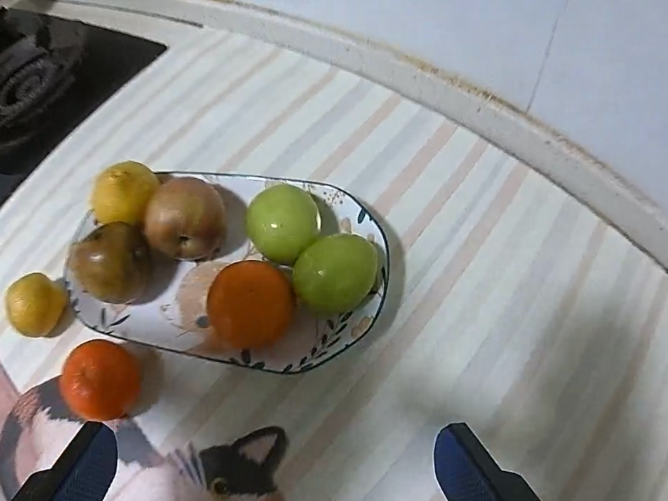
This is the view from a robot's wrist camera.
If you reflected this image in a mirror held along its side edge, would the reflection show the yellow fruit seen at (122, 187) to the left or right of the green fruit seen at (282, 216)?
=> right
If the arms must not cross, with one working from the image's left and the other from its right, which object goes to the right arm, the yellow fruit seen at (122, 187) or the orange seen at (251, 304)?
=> the orange
